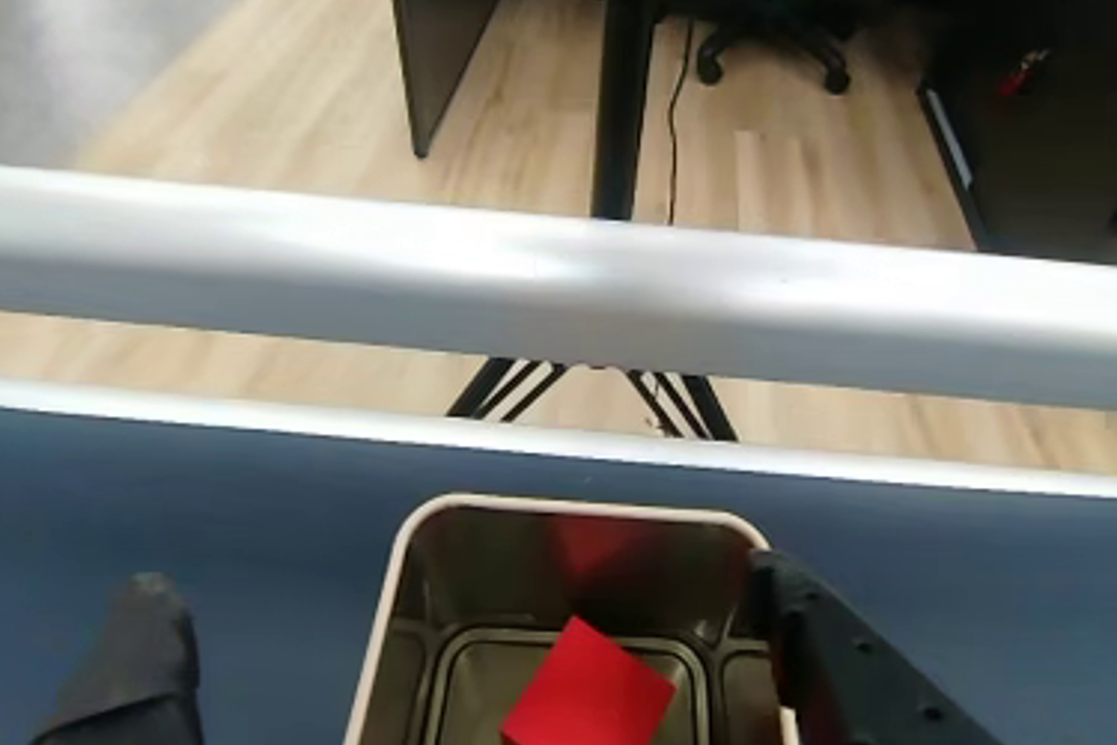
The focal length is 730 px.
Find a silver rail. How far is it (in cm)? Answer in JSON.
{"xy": [4, 239], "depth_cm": 20.8}
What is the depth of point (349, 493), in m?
0.248
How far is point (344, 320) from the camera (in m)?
0.215
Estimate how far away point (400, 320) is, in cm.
21.4
